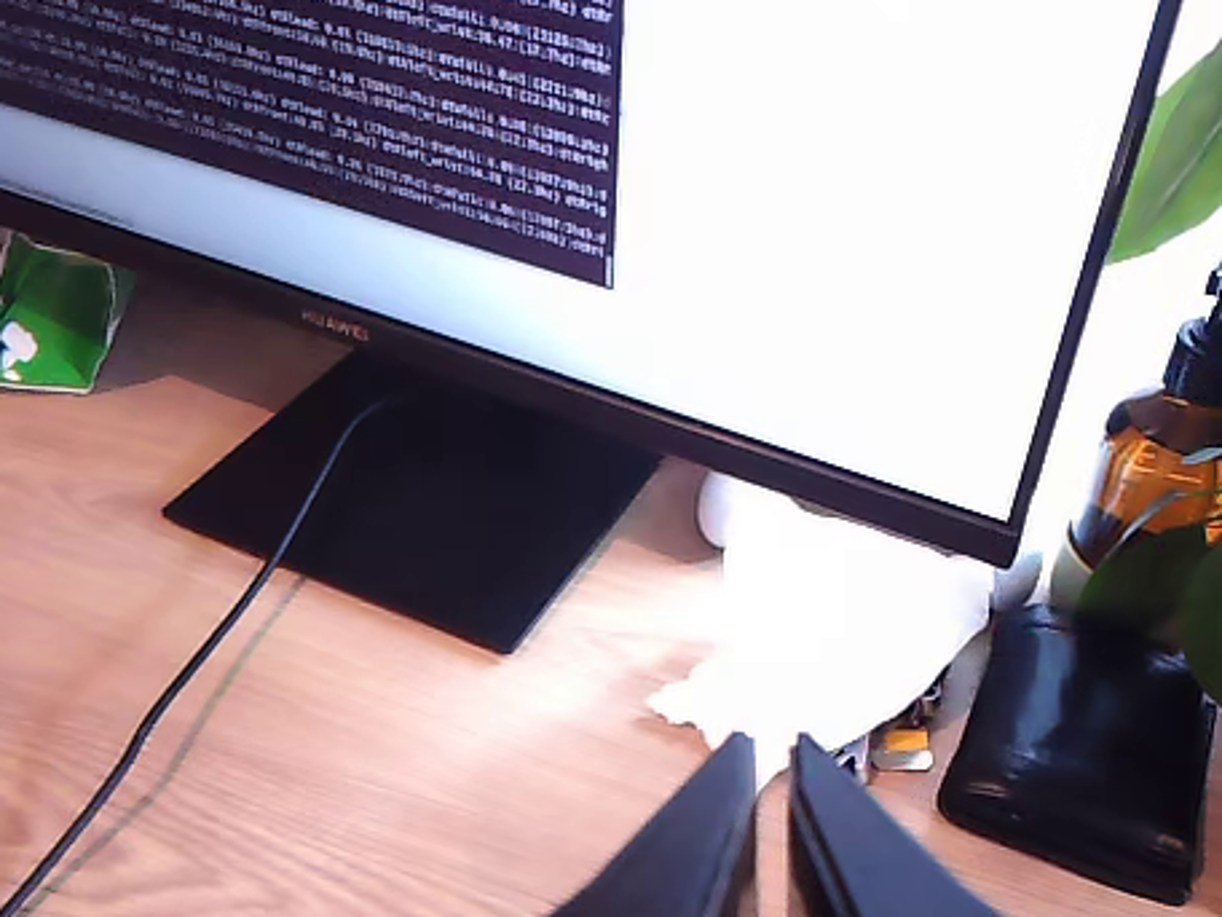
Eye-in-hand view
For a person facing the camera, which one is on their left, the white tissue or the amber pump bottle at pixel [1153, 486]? The amber pump bottle
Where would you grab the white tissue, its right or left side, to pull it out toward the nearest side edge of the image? Right
